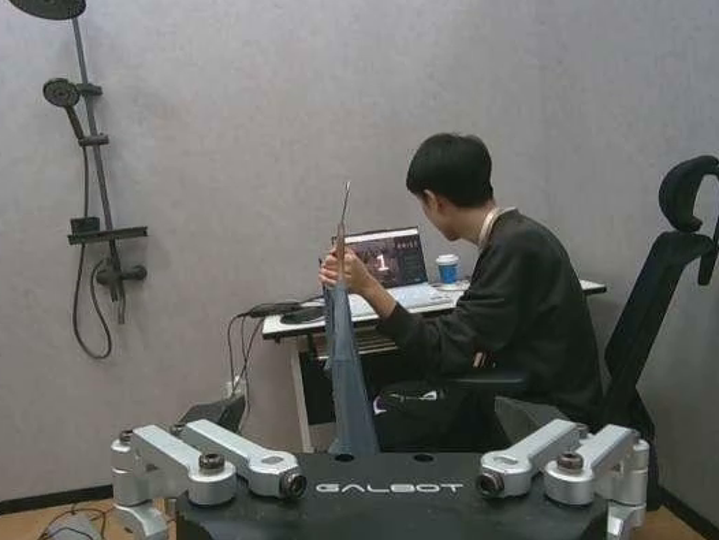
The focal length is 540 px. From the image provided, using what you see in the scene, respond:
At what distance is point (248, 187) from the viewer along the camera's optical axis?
2174mm

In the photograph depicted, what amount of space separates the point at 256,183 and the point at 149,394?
38.98 inches

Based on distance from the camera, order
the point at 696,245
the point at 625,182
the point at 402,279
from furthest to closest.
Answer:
the point at 402,279, the point at 625,182, the point at 696,245

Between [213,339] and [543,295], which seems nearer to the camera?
[543,295]

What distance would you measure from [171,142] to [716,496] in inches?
86.99

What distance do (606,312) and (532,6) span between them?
50.65 inches

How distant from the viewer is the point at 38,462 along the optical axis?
2.176m

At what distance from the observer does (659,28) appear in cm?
156.3

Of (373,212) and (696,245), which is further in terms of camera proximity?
(373,212)

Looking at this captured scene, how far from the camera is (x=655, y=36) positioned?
1.585 meters

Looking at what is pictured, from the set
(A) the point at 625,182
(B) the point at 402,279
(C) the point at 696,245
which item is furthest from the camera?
(B) the point at 402,279

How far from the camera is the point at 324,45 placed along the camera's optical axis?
7.064 feet

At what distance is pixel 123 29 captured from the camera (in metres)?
2.048

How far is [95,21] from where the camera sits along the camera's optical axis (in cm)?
202.9

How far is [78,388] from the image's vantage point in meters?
2.166

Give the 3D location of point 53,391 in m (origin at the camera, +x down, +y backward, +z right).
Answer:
(0.504, -2.154, -1.264)

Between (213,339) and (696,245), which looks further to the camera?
(213,339)

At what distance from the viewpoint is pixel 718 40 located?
137.8 cm

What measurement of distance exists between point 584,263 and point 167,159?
1.694 m

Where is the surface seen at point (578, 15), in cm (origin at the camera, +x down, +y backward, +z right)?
(-90.9, -194.1, 78.3)

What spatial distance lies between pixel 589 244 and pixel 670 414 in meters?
0.668

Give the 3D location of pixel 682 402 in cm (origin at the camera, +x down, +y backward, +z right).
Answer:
(40.9, -165.1, 99.5)

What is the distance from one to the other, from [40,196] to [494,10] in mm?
1974
